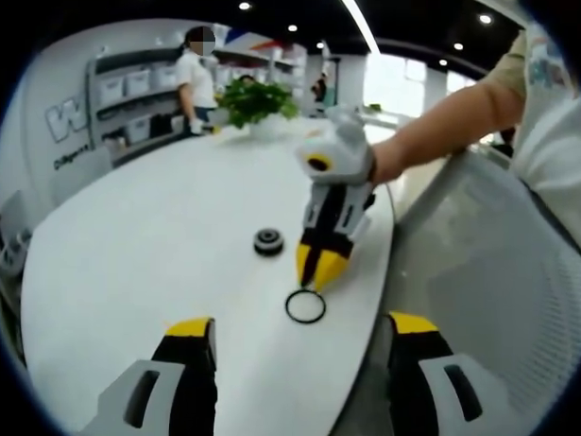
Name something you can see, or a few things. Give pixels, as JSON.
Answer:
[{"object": "long strip light", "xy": [358, 21]}]

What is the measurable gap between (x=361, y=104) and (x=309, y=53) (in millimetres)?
1944

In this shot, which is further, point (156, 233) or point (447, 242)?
point (156, 233)

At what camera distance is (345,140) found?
18.9cm

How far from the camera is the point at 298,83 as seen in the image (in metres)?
3.764

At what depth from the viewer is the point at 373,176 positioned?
225 mm

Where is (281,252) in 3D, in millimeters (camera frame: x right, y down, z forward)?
(-12, 48, 283)

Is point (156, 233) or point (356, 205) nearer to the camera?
point (356, 205)

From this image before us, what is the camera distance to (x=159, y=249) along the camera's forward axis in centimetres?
28.1

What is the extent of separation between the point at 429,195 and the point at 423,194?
0.014 metres

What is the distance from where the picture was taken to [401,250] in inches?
12.21

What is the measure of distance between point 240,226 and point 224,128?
49.18 inches

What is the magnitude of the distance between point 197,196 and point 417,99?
5349mm

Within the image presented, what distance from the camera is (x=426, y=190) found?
0.952 ft

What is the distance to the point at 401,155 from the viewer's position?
0.241 m

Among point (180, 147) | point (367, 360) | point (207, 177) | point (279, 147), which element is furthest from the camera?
point (180, 147)

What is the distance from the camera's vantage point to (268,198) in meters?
0.413

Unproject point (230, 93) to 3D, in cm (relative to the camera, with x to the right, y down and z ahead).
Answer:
(-27.7, -56.7, 75.7)
